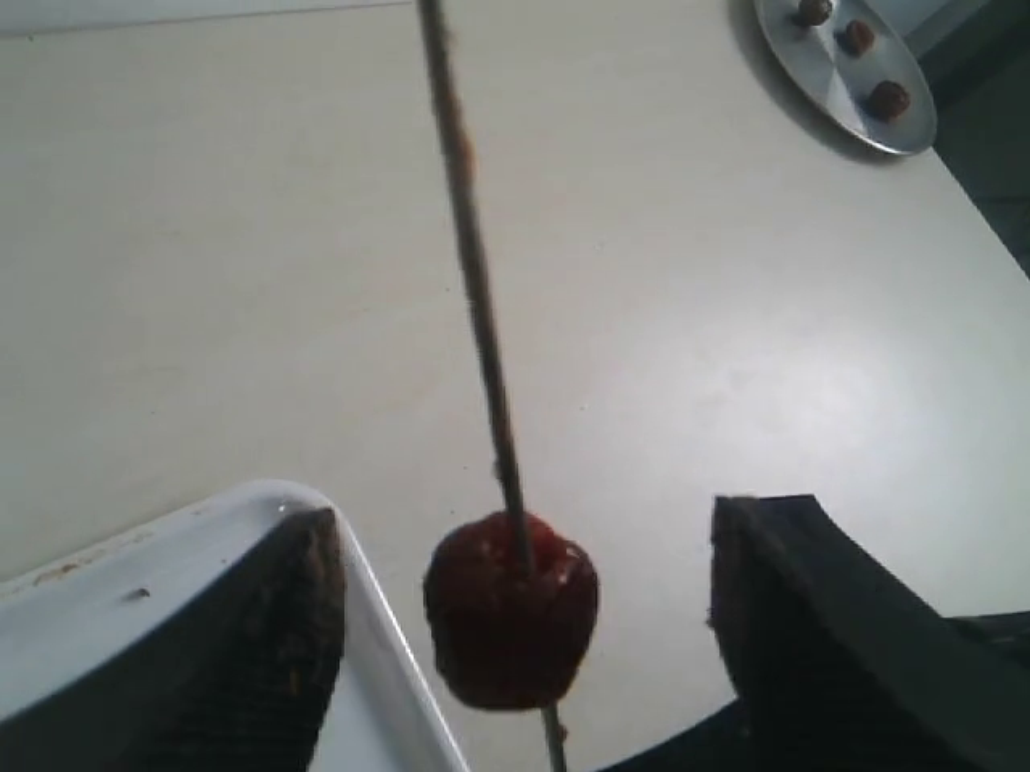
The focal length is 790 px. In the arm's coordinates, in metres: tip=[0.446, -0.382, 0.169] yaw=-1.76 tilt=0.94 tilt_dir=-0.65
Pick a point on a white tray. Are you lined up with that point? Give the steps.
White tray: at (66, 611)
Where the gripper would land if lowered vertically: (217, 654)
Error right in the picture ≈ -0.048 m
Error up in the picture ≈ 0.009 m
Picture right, in the arm's axes = (cos(yaw), sin(yaw)) = (cos(-1.76), sin(-1.76)) = (-0.188, -0.982)
Picture up, in the arm's axes = (-sin(yaw), cos(yaw)) = (0.982, -0.188)
Move = error right * picture right + error up * picture up = -0.048 * (-0.188, -0.982) + 0.009 * (0.982, -0.188) = (0.018, 0.045) m
Goal = tip + move = (0.446, -0.382) + (0.018, 0.045) = (0.464, -0.337) m
Distance to move = sqrt(0.018^2 + 0.045^2) = 0.048 m
Lined up (within 0.02 m)? 0.048 >= 0.02, so no
